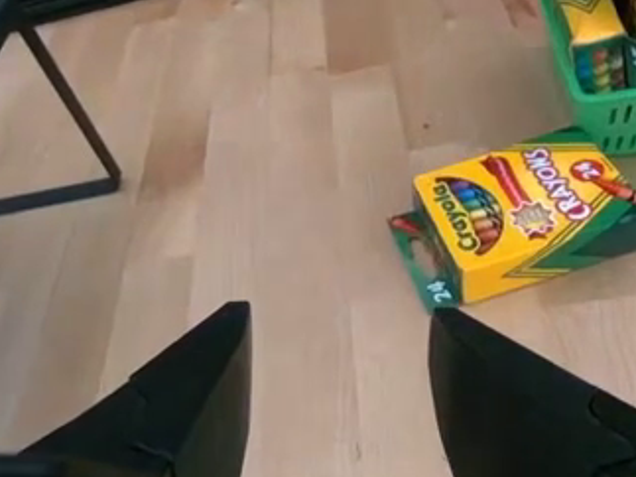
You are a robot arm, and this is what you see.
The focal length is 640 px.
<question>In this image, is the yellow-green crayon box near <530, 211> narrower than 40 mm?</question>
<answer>no</answer>
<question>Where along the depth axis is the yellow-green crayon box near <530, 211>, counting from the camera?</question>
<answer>I'd say 12.8 in.</answer>
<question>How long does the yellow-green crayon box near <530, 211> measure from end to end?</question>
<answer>That's around 4.7 in.</answer>
